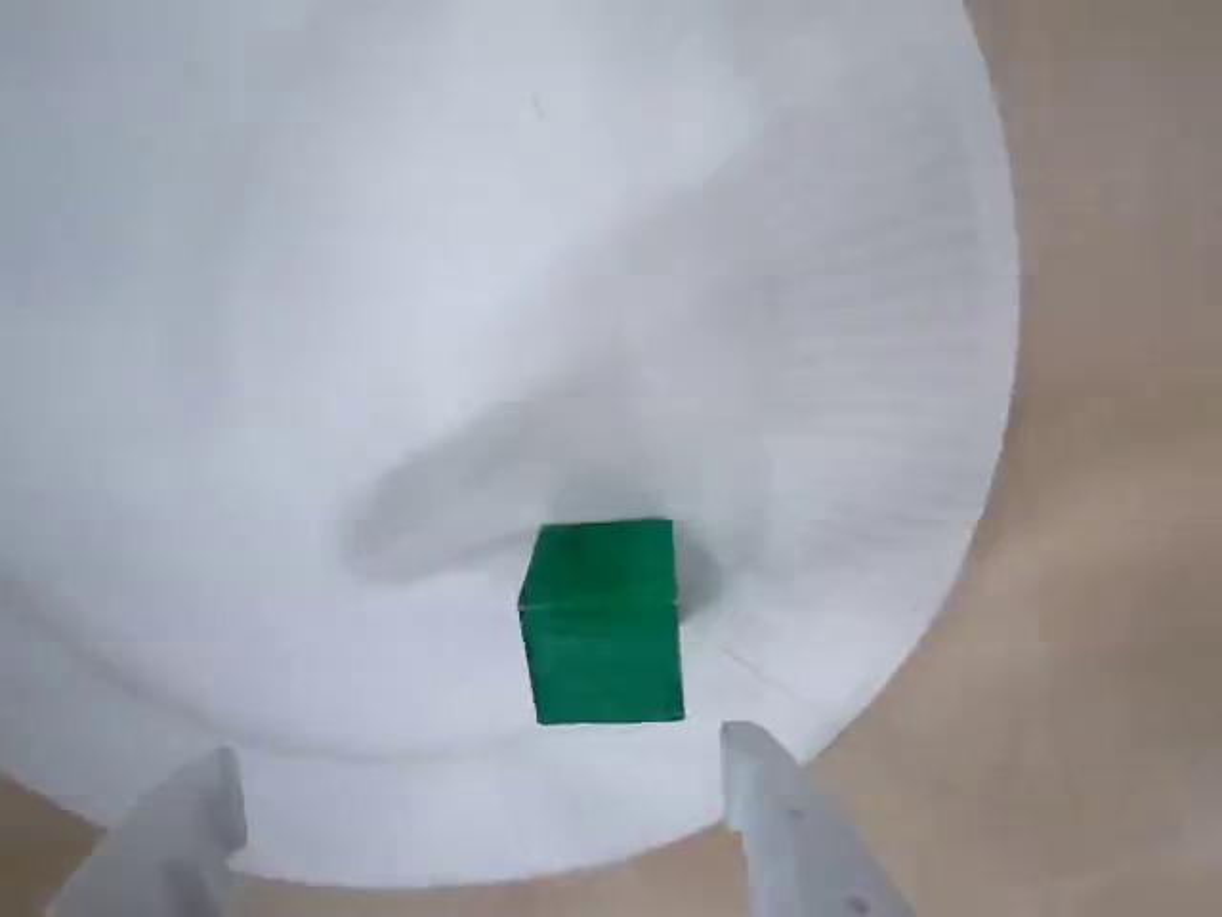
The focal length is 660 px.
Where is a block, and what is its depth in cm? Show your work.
Pixel: (600, 591)
Opposite edges: (522, 627), (677, 619)
Size in the image = sqrt((677 - 522)**2 + (627 - 619)**2) = 155 px
True size ~ 2.4 cm
Depth = focal length * true size / size in the image = 660 * 2.4 / 155 = 10.2 cm
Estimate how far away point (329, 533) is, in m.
0.127
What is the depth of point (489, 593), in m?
0.132
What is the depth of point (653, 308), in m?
0.107
